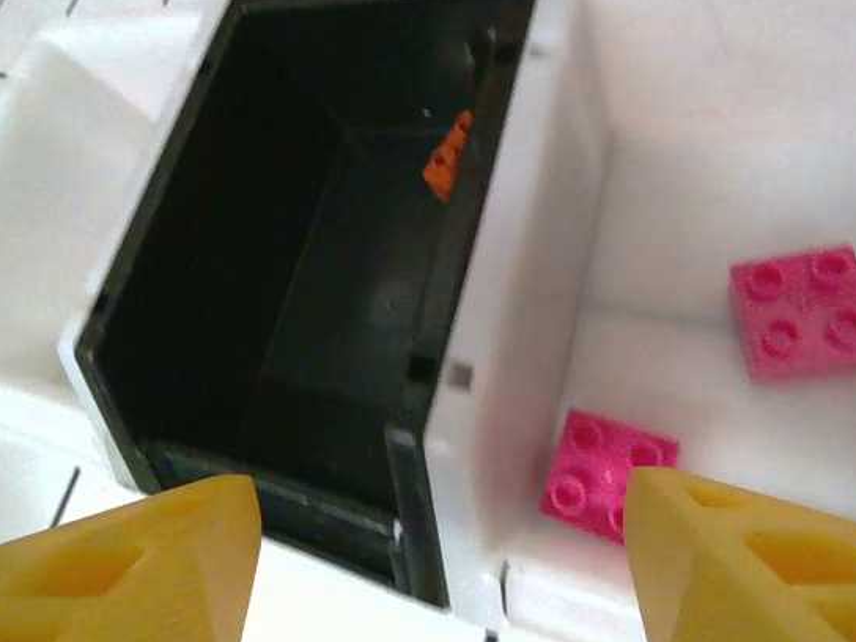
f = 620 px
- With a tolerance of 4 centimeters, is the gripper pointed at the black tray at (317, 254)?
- no
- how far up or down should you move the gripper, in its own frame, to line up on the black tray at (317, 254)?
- down 3.7 centimeters
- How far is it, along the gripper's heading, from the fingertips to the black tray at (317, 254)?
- 17.2 centimeters
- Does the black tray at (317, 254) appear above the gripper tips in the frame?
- yes
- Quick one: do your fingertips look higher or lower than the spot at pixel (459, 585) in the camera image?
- higher
